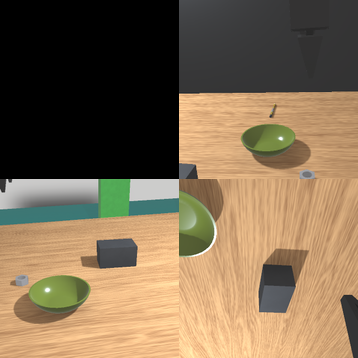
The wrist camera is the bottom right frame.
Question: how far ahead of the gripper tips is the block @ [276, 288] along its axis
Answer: around 14.3 centimetres

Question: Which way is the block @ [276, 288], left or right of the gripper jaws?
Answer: right

